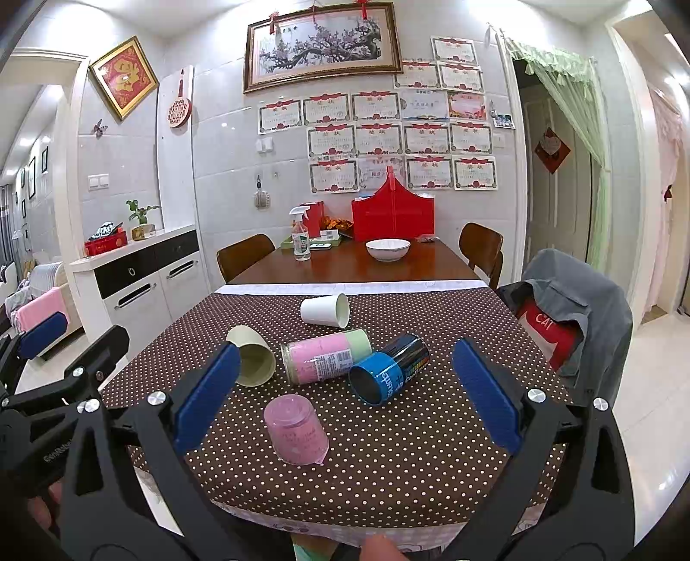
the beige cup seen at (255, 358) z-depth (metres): 0.414
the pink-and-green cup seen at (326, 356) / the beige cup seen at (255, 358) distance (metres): 0.135
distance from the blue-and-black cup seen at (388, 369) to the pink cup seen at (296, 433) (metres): 0.147
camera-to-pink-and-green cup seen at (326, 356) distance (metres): 0.371
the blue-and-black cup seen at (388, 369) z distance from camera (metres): 0.327
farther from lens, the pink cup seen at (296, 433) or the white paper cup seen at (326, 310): white paper cup
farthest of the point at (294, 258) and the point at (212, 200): point at (212, 200)
